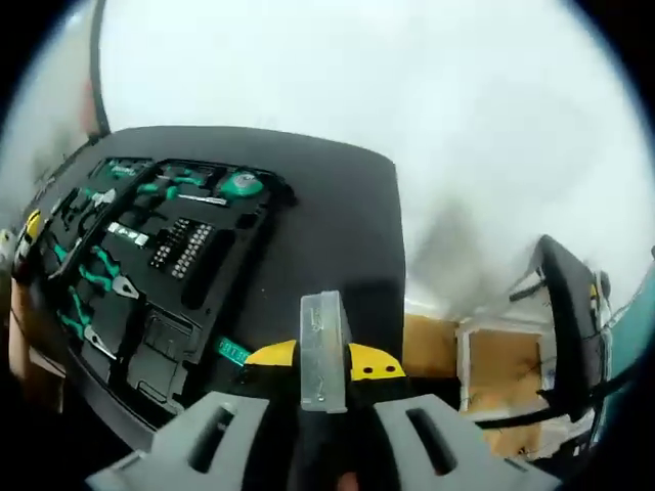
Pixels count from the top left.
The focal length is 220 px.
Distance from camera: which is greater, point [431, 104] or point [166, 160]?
Point [431, 104].
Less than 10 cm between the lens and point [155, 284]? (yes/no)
No.
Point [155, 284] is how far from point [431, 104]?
60.8 cm.
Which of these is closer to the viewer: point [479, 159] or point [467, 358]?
Point [479, 159].
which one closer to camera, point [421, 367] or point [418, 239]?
Point [418, 239].
